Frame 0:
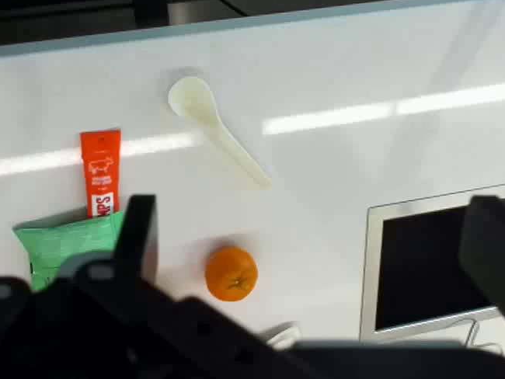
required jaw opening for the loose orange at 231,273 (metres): 0.053
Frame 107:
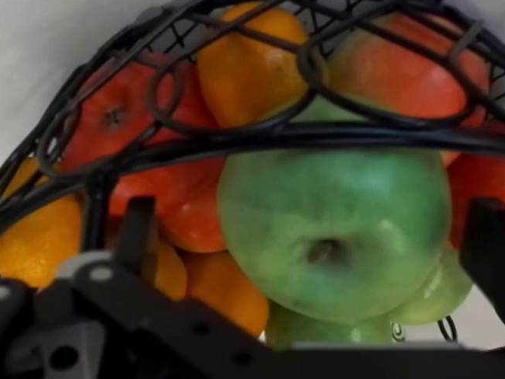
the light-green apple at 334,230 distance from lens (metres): 0.155
